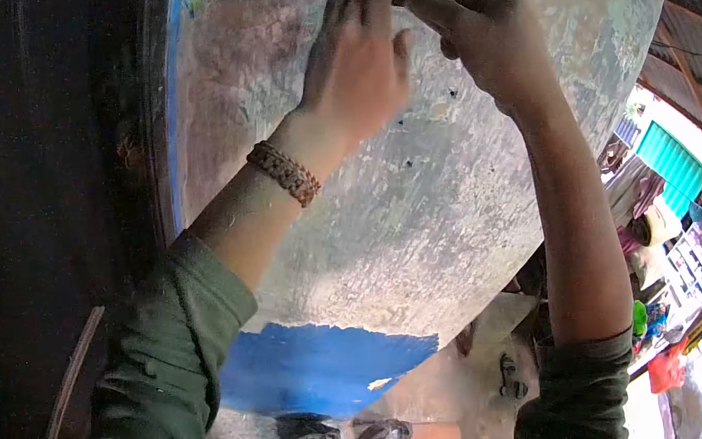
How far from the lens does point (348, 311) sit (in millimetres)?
610

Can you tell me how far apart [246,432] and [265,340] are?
2.413ft

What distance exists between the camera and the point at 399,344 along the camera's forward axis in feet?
2.328

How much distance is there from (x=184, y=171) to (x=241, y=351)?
0.542 meters

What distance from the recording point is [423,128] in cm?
37.1

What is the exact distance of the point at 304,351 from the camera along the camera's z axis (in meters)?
0.734

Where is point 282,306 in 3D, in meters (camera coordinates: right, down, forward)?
(-0.130, 0.166, 0.592)

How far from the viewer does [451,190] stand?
0.434m

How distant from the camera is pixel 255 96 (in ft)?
1.084

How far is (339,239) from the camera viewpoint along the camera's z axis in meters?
0.484

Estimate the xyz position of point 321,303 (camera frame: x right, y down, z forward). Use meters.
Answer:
(-0.054, 0.159, 0.595)

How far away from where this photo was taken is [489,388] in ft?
5.063

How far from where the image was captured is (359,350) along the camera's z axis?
2.358 ft

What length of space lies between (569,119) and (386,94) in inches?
5.00

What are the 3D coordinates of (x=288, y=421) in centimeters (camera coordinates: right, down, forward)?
(-24.3, 85.2, 115.1)

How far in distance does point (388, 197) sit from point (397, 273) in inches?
6.39
